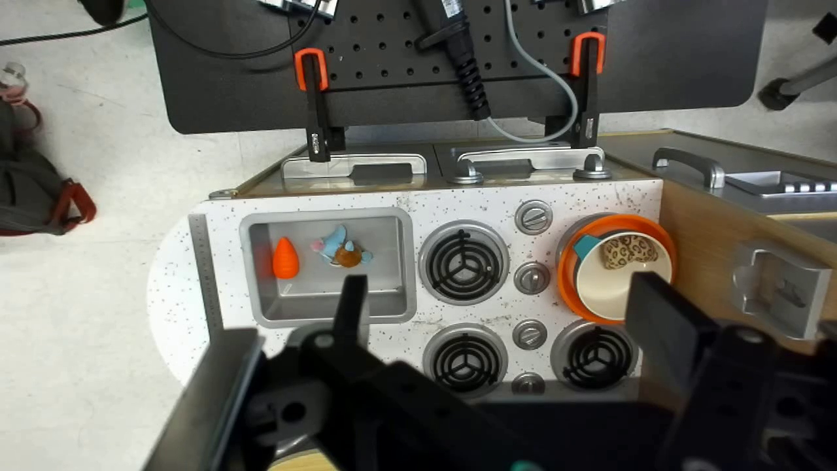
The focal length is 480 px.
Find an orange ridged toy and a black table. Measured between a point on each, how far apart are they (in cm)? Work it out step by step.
Orange ridged toy: pixel (284, 259), depth ~ 81.0 cm
Black table: pixel (229, 84), depth ~ 54.1 cm
Gap across the image ~ 21.0 cm
Depth gap = 81.0 - 54.1 = 26.9 cm
Total distance = sqrt(gap across the image**2 + depth gap**2) = sqrt(21.0**2 + 26.9**2) = 34.1 cm
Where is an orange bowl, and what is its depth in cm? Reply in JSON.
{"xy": [566, 281], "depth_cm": 66.5}
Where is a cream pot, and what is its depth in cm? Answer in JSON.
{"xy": [605, 294], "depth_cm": 67.5}
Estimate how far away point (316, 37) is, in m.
0.524
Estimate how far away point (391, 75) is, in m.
0.531
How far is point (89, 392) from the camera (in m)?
1.499
